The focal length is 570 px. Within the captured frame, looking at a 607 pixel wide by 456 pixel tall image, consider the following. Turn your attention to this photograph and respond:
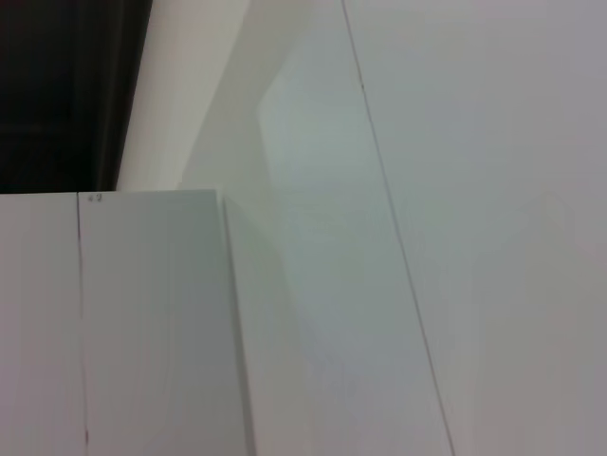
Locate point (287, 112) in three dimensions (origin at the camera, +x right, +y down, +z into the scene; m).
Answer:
(-0.040, -0.212, 1.042)

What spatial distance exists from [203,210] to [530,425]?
1.088 metres

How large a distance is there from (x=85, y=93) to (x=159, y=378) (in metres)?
3.222

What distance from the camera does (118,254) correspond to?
55.65 inches

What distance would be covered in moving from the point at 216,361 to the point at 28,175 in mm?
3656

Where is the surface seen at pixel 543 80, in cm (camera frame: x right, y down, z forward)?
(21.0, -13.4, 52.0)

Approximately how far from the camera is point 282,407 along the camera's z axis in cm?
108.7

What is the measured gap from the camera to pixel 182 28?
5.897 ft

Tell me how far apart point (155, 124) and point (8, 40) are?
7.682 feet

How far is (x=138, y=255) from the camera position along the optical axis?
1.418 metres

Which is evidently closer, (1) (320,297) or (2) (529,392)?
(2) (529,392)

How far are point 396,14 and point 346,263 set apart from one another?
34.6 centimetres

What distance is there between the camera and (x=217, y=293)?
55.00 inches

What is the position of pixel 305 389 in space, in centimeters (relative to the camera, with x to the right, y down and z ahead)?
(-0.7, 27.2, 98.4)

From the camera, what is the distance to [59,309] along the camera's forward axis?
134.4cm

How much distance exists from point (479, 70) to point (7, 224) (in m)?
1.230

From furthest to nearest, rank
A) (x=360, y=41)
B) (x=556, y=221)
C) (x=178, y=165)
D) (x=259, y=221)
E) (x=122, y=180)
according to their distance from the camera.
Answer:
(x=122, y=180), (x=178, y=165), (x=259, y=221), (x=360, y=41), (x=556, y=221)

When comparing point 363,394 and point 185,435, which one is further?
point 185,435

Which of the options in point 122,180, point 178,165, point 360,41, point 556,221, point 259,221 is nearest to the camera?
point 556,221

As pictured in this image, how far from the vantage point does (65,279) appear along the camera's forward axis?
4.506ft

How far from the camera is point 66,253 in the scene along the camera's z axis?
1400 mm

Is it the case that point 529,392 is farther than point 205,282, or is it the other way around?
point 205,282

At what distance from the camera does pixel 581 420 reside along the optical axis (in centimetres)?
49.7
